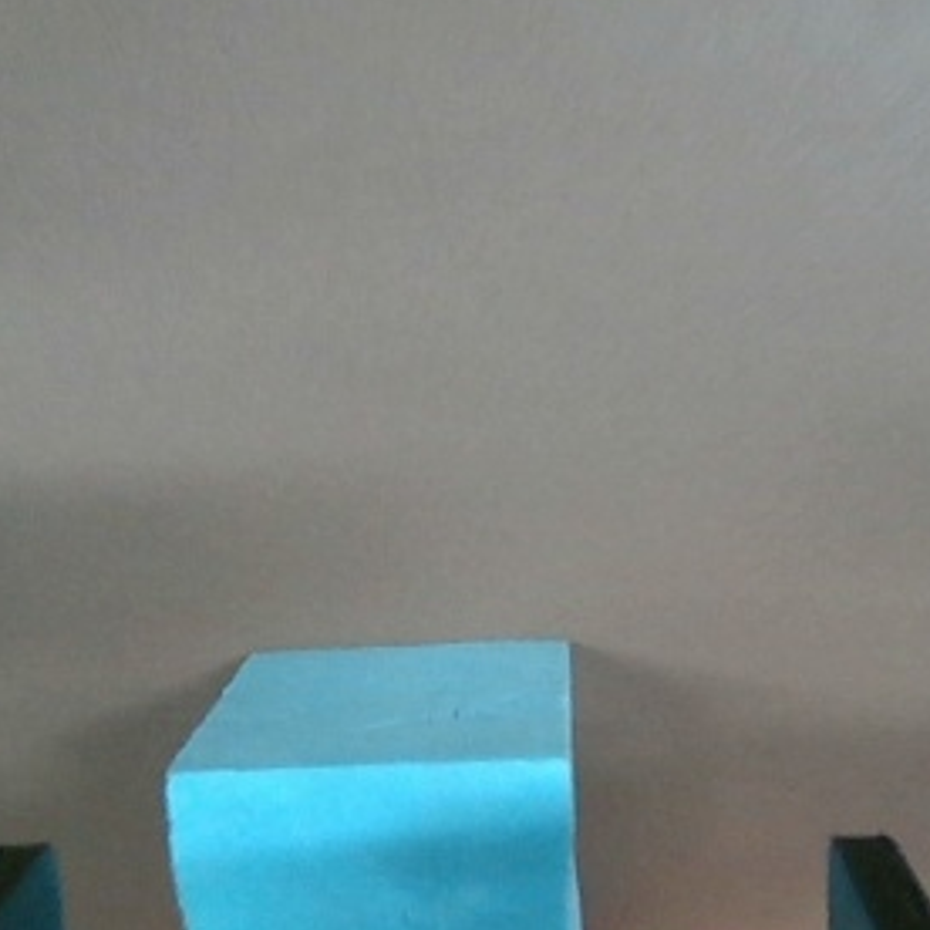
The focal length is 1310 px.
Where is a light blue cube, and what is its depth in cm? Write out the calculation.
Position in the image: (368, 796)
Endpoints: (181, 901), (575, 884)
Size in pixels = √((575 − 181)² + (901 − 884)²) = 394 px
Actual size ≈ 5.7 cm
Depth = focal length × actual size / size in pixels = 1310 × 5.7 / 394 = 19.0 cm
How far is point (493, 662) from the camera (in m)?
0.240
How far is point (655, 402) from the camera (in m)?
0.248
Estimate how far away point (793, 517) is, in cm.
25.0
